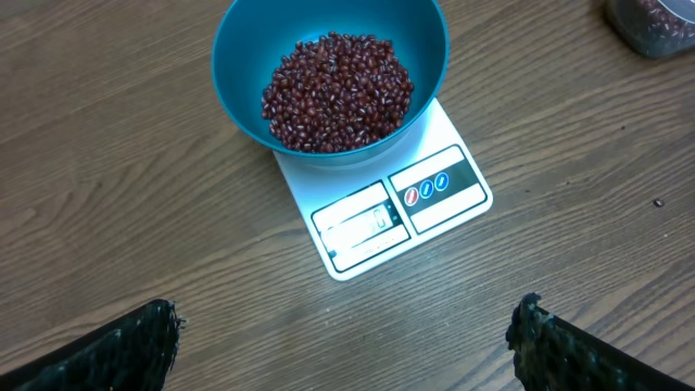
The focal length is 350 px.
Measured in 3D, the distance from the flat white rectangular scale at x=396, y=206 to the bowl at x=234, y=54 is 18 centimetres.
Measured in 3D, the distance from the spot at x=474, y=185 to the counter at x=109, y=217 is 34 centimetres.
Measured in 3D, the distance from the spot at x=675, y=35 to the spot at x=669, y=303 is 22 centimetres.
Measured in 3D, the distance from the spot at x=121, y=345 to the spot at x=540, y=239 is 31 centimetres.
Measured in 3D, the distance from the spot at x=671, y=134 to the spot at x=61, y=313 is 57 centimetres.
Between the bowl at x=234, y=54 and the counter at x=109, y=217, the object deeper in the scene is the counter.
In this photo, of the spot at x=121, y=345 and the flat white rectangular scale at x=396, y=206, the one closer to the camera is the spot at x=121, y=345.
